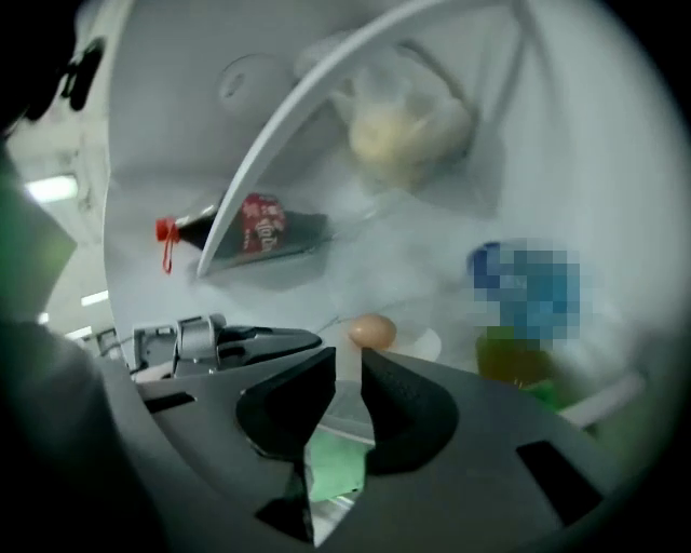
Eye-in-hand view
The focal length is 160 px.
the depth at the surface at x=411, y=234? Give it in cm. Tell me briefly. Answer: Relative to the camera, the surface at x=411, y=234 sits at a depth of 30.8 cm.
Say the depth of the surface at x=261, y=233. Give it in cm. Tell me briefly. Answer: From the viewpoint of this photo, the surface at x=261, y=233 is 22.3 cm away.
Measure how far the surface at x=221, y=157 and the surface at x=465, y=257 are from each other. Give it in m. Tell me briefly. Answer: Between the surface at x=221, y=157 and the surface at x=465, y=257, the distance is 0.493 m.
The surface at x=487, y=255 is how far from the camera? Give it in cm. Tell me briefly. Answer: Measured from the camera, the surface at x=487, y=255 is 15.1 cm away.
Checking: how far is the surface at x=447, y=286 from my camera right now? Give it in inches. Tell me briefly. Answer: The distance between the lens and the surface at x=447, y=286 is 11.6 in.
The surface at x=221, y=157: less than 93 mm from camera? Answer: no
